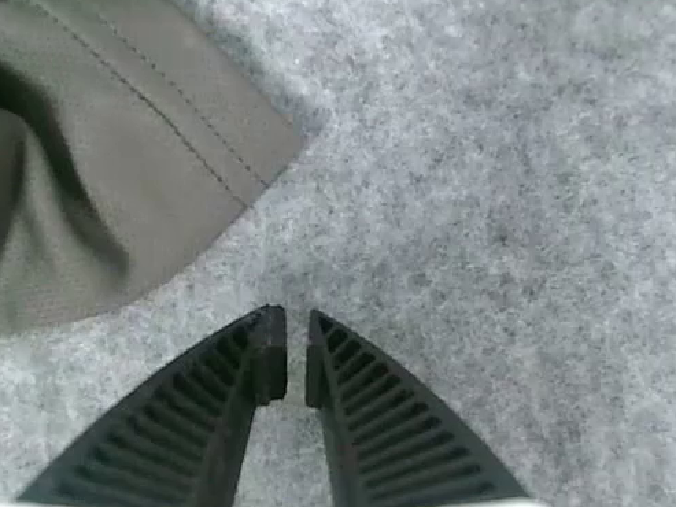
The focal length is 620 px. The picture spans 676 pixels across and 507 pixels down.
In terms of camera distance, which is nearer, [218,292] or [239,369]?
[239,369]

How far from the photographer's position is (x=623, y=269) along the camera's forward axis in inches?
5.47

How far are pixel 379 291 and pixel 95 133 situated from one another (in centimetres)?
6.8

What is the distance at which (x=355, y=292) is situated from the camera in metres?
0.14

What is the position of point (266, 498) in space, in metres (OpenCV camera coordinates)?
(-0.015, 0.052, 0.134)

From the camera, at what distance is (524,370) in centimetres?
13.7

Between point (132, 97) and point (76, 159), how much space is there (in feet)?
0.06

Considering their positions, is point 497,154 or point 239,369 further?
point 497,154

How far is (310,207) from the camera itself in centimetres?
13.6

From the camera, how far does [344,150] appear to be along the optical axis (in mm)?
136

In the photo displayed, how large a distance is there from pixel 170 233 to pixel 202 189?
1.2 cm

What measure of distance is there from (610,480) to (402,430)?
0.07 metres

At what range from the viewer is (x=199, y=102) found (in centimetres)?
12.8

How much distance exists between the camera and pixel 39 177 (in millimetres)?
121

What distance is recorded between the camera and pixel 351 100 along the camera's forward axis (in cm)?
13.7

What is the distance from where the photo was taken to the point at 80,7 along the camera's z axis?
0.12 metres

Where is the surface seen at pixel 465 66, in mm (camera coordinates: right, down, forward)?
(29, -42, 138)

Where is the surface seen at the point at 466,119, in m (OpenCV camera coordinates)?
(0.029, -0.030, 0.138)

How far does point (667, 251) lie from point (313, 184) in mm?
80

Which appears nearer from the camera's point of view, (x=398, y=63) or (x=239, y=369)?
(x=239, y=369)

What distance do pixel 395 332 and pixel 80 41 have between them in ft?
0.29
